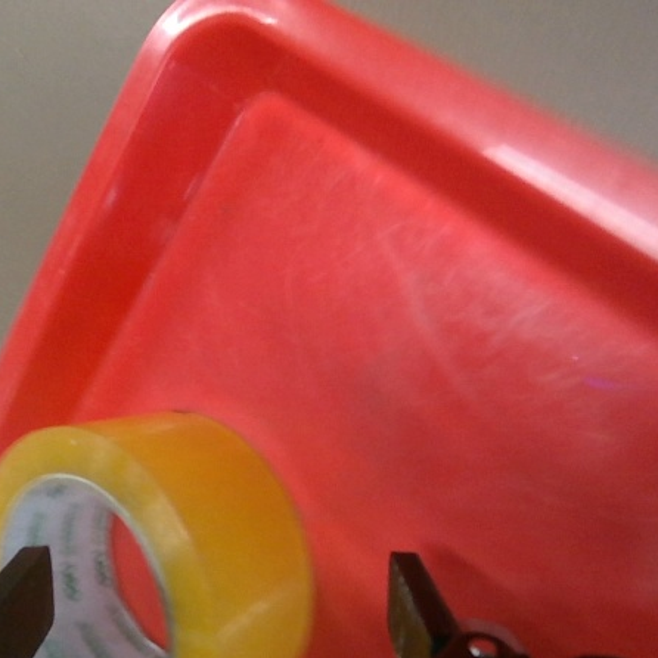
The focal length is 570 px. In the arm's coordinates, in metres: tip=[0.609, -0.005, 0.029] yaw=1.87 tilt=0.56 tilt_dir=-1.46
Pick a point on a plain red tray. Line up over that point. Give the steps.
Plain red tray: pixel (458, 310)
Going straight down, the gripper lands at: (225, 564)
Error right in the picture ≈ 0.058 m
Error up in the picture ≈ 0.072 m
Picture right, in the arm's axes = (cos(yaw), sin(yaw)) = (cos(1.87), sin(1.87)) = (-0.295, 0.956)
Picture up, in the arm's axes = (-sin(yaw), cos(yaw)) = (-0.956, -0.295)
Move = error right × picture right + error up × picture up = 0.058 × (-0.295, 0.956) + 0.072 × (-0.956, -0.295) = (-0.086, 0.034) m
New position = tip + move = (0.609, -0.005) + (-0.086, 0.034) = (0.523, 0.029) m
Length of the move = √((-0.086)² + 0.034²) = 0.092 m
Lined up before moving (within 0.02 m)? 0.092 ≥ 0.02, so no
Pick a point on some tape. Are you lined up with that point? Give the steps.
Tape: pixel (211, 520)
Going straight down, the gripper lands at: (225, 564)
Error right in the picture ≈ -0.003 m
Error up in the picture ≈ 0.014 m
Picture right, in the arm's axes = (cos(yaw), sin(yaw)) = (cos(1.87), sin(1.87)) = (-0.295, 0.956)
Picture up, in the arm's axes = (-sin(yaw), cos(yaw)) = (-0.956, -0.295)
Move = error right × picture right + error up × picture up = -0.003 × (-0.295, 0.956) + 0.014 × (-0.956, -0.295) = (-0.012, -0.007) m
New position = tip + move = (0.609, -0.005) + (-0.012, -0.007) = (0.597, -0.012) m
Length of the move = √((-0.012)² + (-0.007)²) = 0.014 m
Lined up (within 0.02 m)? 0.014 < 0.02, so yes
